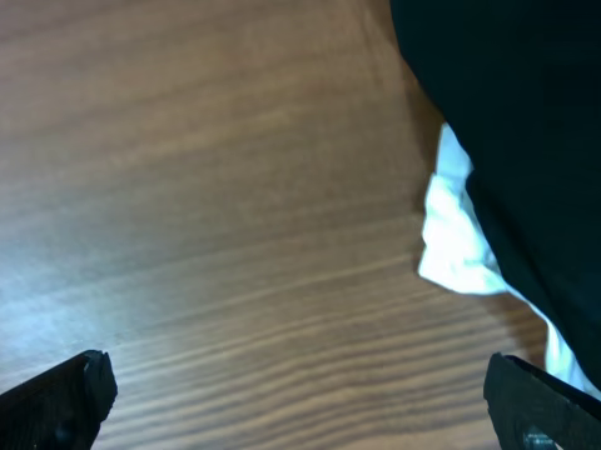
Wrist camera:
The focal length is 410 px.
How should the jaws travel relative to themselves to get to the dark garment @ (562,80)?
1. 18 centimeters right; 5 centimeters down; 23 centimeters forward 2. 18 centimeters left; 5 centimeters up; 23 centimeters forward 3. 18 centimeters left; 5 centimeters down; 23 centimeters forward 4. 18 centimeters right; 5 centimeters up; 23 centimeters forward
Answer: 4
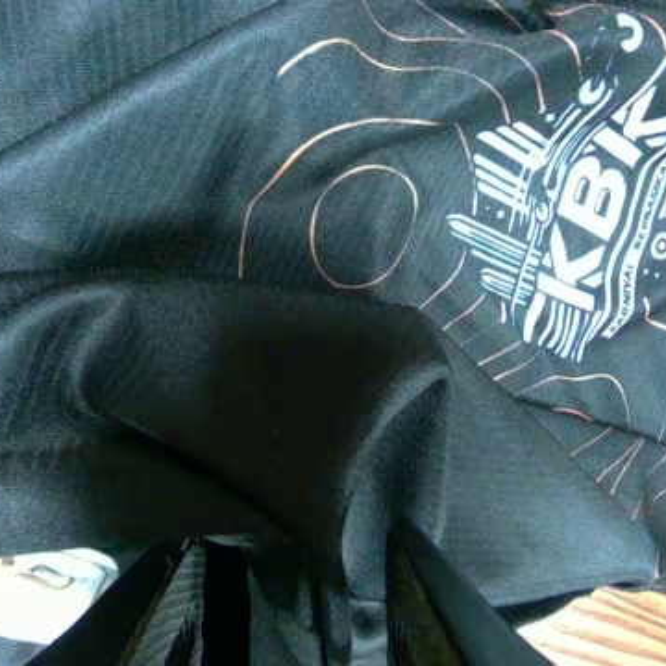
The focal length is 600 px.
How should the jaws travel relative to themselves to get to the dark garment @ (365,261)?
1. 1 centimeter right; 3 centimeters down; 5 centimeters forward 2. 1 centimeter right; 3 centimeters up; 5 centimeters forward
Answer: 2
